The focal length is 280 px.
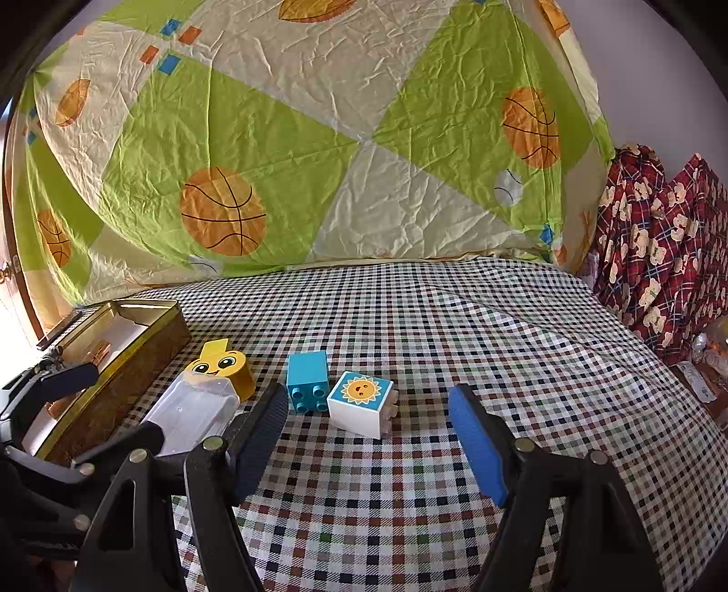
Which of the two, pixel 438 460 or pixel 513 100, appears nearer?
pixel 438 460

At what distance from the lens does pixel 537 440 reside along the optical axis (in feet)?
0.535

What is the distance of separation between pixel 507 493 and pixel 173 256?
0.566m

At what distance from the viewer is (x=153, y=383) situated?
0.763 ft

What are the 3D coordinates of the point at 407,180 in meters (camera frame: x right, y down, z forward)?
(0.062, -0.207, 0.397)

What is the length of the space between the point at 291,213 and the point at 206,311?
20.0cm

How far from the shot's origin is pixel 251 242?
0.419m

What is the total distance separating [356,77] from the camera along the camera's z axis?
0.309 meters

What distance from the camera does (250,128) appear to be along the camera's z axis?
0.329 m

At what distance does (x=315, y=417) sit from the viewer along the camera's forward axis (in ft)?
0.672

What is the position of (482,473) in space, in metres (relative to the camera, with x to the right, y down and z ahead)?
(0.036, 0.050, 0.072)

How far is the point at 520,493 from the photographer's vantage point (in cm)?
5.1

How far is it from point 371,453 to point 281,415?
0.098 m

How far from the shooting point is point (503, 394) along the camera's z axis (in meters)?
0.209

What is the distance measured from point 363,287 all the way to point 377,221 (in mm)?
114

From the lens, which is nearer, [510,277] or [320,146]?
[320,146]

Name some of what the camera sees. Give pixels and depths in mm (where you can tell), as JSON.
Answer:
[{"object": "clear box", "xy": [191, 411]}, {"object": "tin", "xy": [132, 355], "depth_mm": 206}, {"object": "blue brick", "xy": [308, 380], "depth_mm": 199}, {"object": "basketball-print sheet", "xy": [319, 159], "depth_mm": 369}, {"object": "dark flat bar", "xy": [59, 328]}, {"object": "white sun brick", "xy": [361, 403], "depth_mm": 177}]

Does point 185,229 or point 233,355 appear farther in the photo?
point 185,229
